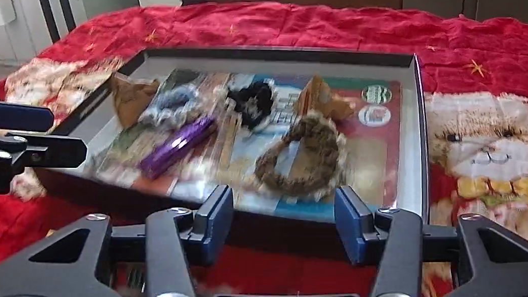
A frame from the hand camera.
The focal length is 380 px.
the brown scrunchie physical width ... 0.065 meters
